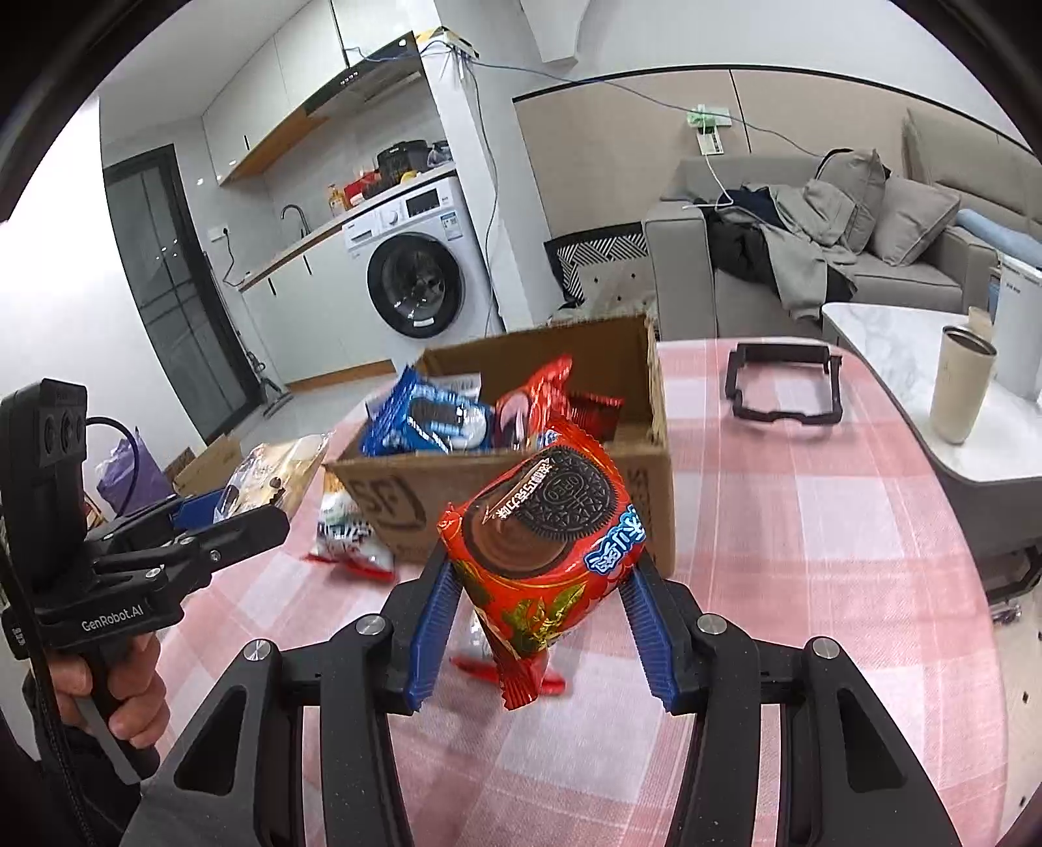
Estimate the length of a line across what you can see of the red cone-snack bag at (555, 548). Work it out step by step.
Physical size ≈ 5.1 cm
Edges: (478, 614), (625, 490)
Apparent size = sqrt((625 - 478)^2 + (614 - 490)^2) = 192 px
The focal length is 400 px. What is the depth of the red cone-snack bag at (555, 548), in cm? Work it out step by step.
Distance = focal length * physical size / apparent size = 400 * 5.1 / 192 = 10.6 cm
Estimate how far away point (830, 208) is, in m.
0.938
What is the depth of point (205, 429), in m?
1.973
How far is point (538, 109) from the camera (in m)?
1.428
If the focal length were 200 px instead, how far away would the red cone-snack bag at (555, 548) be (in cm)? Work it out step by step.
Distance = focal length * physical size / apparent size = 200 * 5.1 / 192 = 5.3 cm
